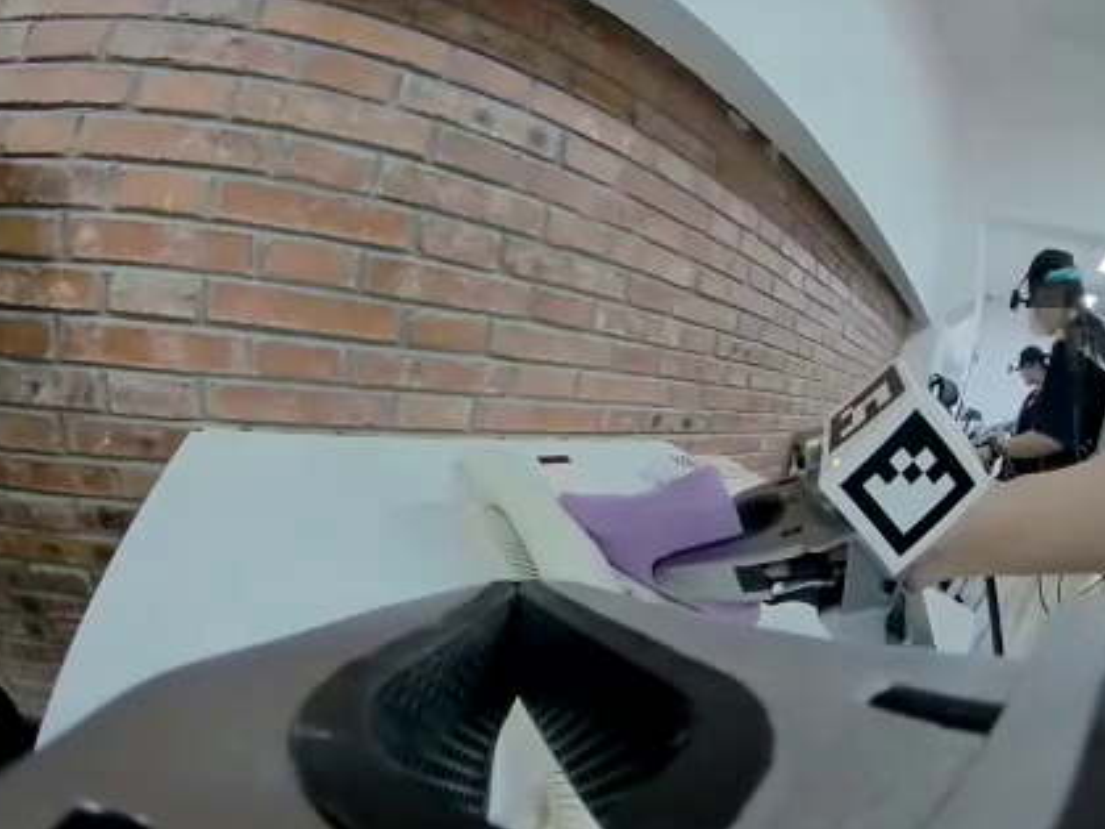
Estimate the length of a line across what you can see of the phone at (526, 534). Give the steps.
Real span ≈ 6.1 cm
Endpoints: (490, 560), (561, 510)
Apparent span = √((561 - 490)² + (560 - 510)²) = 87 px
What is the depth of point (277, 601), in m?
0.226
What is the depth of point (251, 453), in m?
0.399
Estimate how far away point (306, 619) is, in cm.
21.9
